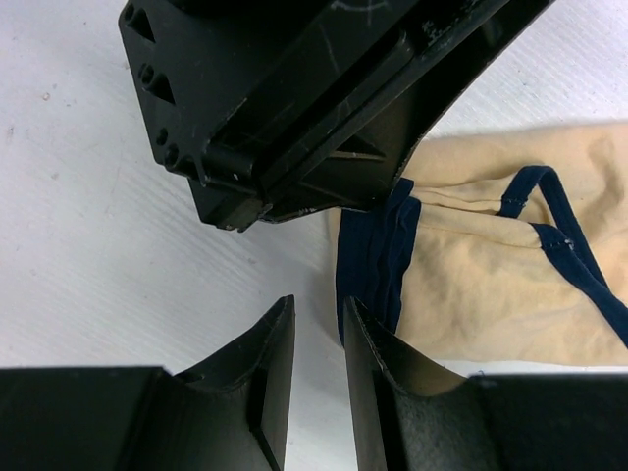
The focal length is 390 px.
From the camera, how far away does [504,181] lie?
5.96 inches

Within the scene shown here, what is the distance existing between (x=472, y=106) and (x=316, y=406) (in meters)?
0.155

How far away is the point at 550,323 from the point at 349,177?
0.367 feet

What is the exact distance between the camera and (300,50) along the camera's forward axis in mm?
52

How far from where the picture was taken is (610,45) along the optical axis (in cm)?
16.2

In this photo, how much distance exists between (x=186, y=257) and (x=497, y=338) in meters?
0.138

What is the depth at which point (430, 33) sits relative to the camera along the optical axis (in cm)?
6.3

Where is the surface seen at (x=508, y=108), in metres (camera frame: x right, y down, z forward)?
(0.081, -0.058, 0.165)

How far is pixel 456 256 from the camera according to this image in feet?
0.511

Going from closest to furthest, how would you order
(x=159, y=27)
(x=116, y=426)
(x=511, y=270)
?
(x=116, y=426) < (x=159, y=27) < (x=511, y=270)

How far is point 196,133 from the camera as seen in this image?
61 millimetres

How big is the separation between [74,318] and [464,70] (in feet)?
0.605

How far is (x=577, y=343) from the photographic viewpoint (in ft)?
0.543

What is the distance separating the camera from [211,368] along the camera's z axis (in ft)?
0.272

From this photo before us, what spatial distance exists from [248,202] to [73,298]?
147mm

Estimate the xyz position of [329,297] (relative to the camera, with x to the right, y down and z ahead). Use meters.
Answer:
(0.003, 0.026, 0.177)

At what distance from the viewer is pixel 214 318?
0.176 m

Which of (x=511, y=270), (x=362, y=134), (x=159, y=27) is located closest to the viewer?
(x=159, y=27)

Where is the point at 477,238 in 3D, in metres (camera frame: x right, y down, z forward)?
(0.062, -0.001, 0.155)

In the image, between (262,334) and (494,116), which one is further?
(494,116)

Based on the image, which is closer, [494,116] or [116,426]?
[116,426]

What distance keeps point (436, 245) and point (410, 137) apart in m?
0.058

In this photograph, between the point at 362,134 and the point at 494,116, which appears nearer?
the point at 362,134
